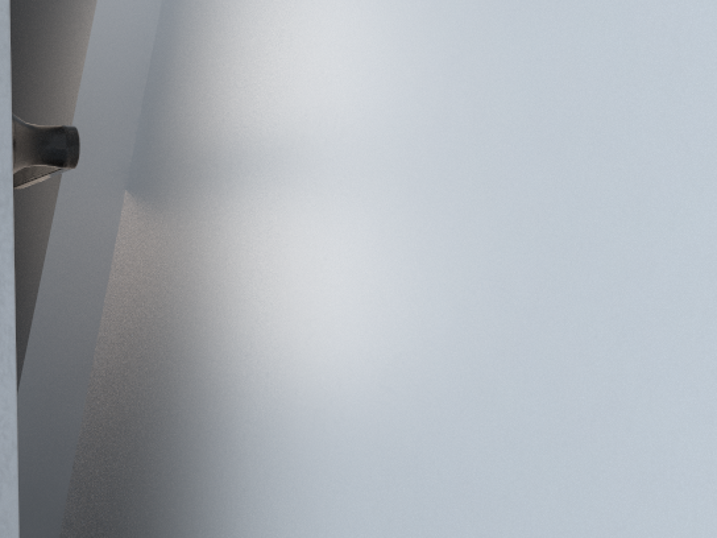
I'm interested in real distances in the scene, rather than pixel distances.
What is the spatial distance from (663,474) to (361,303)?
230 mm

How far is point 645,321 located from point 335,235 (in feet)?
0.80

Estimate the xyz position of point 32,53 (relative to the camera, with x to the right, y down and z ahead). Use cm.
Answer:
(-26, -17, 97)

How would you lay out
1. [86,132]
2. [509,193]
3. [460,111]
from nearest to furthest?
[509,193] < [460,111] < [86,132]

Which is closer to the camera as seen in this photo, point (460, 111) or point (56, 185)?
point (460, 111)

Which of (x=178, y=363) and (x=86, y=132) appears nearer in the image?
(x=178, y=363)

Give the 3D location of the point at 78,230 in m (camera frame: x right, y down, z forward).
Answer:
(-0.22, -0.03, 0.94)

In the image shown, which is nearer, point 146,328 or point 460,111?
point 460,111

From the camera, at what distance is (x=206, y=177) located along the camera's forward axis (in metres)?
0.79

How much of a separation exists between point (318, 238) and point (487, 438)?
187 mm

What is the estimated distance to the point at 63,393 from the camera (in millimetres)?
1033

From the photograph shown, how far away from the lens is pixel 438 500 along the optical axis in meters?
0.53

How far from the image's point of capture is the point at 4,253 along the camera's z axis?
671 mm

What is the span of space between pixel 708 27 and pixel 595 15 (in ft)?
0.20

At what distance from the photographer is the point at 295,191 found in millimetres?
668

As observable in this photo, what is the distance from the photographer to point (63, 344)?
1002 mm

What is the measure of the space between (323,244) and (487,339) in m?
0.16

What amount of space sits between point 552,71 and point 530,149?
0.11 ft

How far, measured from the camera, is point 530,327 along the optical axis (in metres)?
0.47

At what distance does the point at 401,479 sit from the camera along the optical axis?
0.56 metres

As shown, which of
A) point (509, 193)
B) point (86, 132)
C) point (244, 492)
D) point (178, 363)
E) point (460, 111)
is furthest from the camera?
point (86, 132)

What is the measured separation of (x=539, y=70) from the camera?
1.53 feet

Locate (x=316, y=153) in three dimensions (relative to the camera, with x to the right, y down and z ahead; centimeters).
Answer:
(-2, -6, 64)
